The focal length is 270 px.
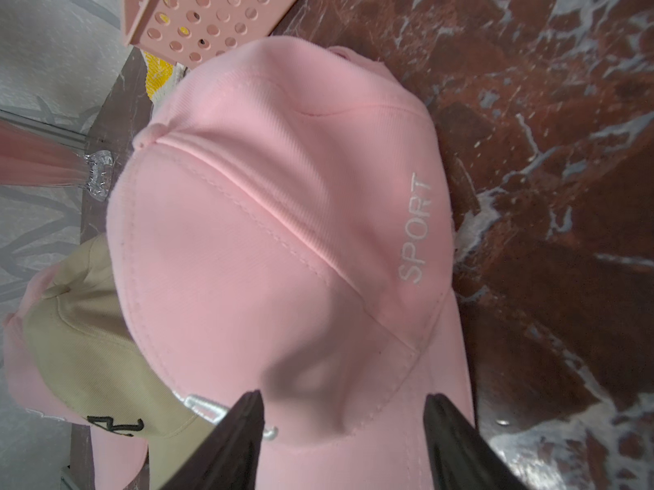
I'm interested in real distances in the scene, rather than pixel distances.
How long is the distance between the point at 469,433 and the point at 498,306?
0.214 feet

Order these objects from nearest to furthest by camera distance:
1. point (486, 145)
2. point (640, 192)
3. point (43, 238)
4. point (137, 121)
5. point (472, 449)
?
point (472, 449) → point (640, 192) → point (486, 145) → point (137, 121) → point (43, 238)

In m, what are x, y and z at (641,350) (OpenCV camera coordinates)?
(0.109, 0.034, 0.089)

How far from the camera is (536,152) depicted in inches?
4.45

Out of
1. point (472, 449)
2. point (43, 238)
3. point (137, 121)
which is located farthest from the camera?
point (43, 238)

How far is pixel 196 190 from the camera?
0.331 ft

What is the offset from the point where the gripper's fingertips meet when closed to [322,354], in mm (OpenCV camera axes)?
(-7, -14, 7)

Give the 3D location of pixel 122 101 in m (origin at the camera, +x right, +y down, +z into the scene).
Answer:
(-0.375, -0.247, 0.529)

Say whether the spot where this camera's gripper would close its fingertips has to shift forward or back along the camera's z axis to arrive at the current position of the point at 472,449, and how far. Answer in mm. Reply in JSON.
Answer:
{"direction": "back", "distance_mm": 30}

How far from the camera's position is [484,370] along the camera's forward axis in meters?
0.12

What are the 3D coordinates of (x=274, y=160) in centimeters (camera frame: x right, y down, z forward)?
(-1.9, -2.9, 10.3)

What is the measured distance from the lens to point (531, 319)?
4.33 inches

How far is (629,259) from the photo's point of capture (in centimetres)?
9.3

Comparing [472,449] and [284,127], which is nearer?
[472,449]

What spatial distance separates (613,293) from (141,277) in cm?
17.3

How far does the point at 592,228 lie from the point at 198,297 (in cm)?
15.0

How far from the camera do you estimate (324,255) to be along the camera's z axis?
0.318 feet

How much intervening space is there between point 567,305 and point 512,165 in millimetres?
59

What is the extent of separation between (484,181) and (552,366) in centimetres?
7.8

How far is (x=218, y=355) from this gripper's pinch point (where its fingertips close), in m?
0.05

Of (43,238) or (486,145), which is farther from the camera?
(43,238)

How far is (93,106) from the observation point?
673 mm

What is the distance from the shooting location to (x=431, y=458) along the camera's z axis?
0.09 meters

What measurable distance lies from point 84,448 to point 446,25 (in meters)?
0.79

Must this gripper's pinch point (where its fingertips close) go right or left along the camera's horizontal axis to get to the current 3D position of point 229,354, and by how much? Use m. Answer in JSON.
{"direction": "left", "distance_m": 0.041}

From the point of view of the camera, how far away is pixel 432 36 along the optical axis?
0.15 m

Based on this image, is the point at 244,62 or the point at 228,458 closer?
the point at 228,458
